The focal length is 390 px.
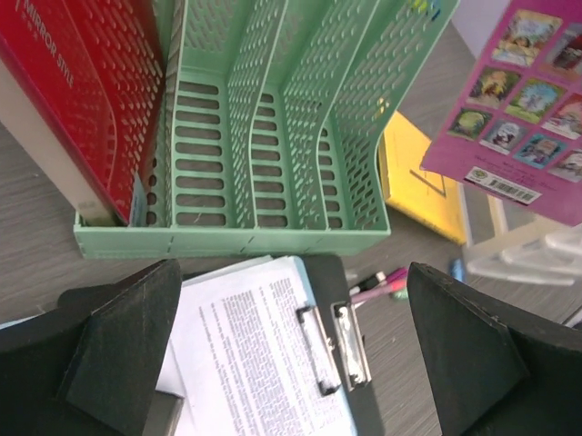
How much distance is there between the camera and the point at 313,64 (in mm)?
468

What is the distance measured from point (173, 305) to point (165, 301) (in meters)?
0.011

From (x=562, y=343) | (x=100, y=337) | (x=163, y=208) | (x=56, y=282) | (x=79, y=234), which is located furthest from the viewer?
(x=163, y=208)

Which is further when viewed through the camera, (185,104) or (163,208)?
(185,104)

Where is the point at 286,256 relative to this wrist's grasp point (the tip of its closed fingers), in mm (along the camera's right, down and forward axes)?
(-5, 27, 312)

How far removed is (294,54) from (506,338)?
502mm

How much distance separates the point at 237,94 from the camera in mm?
488

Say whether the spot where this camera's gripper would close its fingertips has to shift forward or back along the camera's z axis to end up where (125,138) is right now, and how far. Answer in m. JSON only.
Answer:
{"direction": "forward", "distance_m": 0.182}

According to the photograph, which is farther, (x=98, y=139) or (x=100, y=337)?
(x=98, y=139)

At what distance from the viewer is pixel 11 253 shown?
38.9 cm

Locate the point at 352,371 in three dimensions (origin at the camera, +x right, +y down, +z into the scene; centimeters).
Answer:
(7.0, 17.5, 44.4)

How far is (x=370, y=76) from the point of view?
19.60 inches

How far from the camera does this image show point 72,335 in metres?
0.080

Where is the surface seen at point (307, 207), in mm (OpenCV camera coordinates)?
(21, -13, 473)

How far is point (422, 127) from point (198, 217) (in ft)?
1.393

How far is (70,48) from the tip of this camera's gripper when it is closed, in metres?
0.177

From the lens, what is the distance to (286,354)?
16.68 inches

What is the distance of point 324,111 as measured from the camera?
0.435 m

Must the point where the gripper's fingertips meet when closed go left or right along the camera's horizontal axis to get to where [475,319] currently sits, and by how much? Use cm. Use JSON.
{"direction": "right", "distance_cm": 4.3}

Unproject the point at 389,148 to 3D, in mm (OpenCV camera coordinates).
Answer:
(125, -88, 492)

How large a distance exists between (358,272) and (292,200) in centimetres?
13.1

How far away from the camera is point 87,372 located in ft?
0.279

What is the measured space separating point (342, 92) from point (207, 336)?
379 millimetres

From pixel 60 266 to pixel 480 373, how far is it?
0.417 meters

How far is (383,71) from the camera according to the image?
0.473 metres

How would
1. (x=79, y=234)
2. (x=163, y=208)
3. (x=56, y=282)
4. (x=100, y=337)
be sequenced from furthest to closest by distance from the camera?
(x=163, y=208) > (x=56, y=282) > (x=79, y=234) > (x=100, y=337)

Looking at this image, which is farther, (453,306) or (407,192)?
(407,192)
